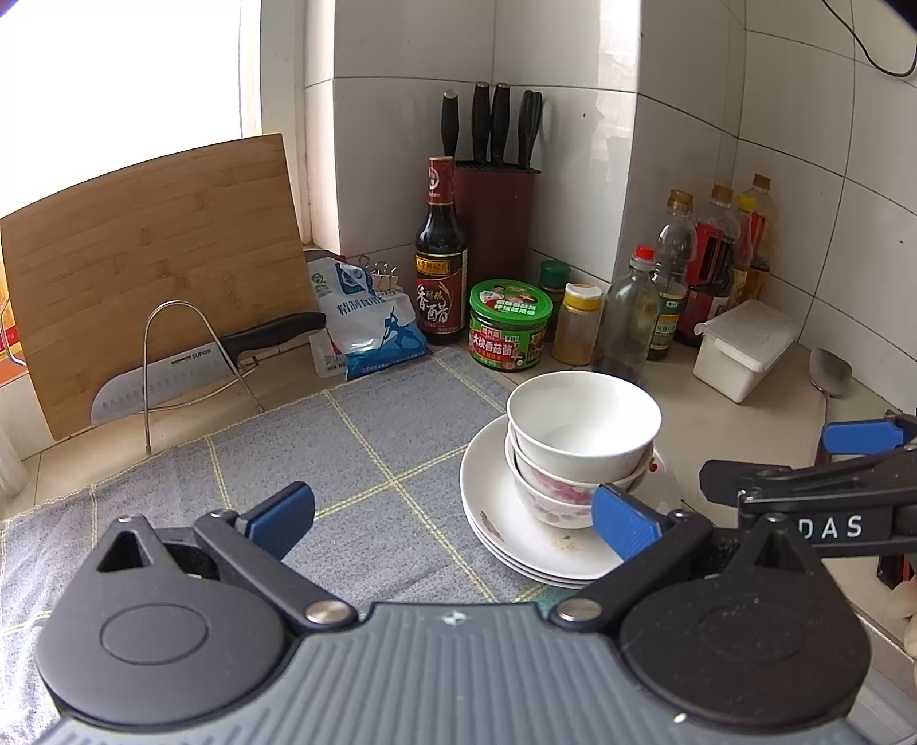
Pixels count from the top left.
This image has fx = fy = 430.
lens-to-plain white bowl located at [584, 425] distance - 32.3cm
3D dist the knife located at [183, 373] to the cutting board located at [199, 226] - 15.7cm
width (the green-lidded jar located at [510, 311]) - 9.1cm
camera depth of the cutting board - 37.4cm
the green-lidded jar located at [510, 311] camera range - 49.1cm
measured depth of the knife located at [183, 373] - 38.1cm
